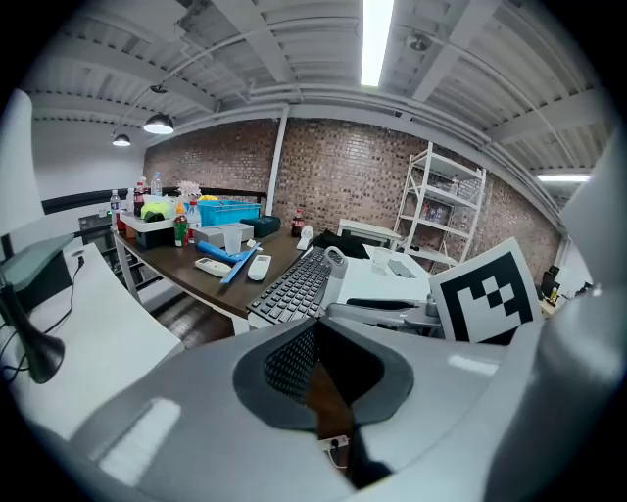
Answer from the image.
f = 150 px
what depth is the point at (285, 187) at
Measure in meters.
2.31 m
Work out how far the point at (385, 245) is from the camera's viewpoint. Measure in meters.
2.12 m
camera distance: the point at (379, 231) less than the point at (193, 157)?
yes
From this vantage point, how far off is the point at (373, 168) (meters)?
2.03 m
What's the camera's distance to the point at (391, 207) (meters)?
2.15 m
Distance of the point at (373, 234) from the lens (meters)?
1.77 m
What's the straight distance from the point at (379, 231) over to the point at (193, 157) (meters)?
3.95 m
